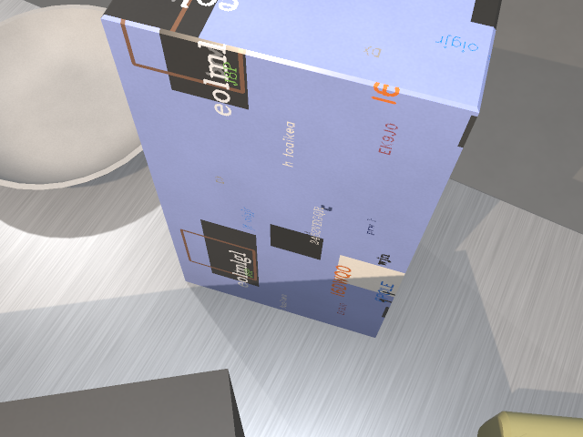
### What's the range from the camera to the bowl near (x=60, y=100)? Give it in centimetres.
33 cm

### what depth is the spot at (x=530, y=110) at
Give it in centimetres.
128 cm

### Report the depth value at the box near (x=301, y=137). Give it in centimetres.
17 cm

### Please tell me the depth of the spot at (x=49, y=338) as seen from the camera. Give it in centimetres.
28 cm

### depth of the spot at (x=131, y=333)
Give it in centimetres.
28 cm

